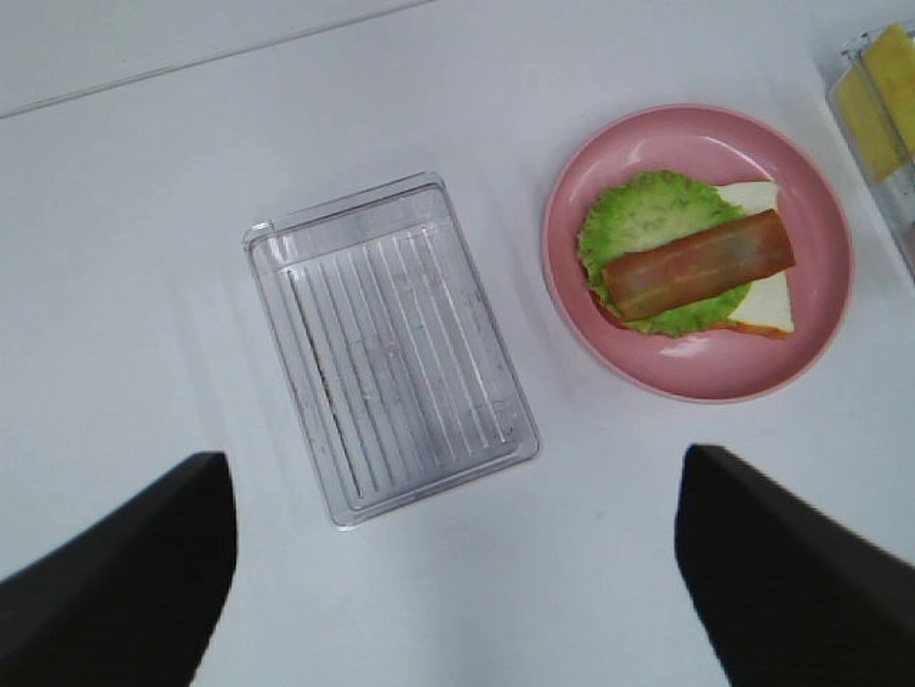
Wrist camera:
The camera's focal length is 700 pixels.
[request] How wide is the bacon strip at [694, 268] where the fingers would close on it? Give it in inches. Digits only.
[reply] 1.6
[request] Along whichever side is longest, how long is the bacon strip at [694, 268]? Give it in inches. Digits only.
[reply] 4.9
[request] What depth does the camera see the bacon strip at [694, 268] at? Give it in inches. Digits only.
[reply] 18.3
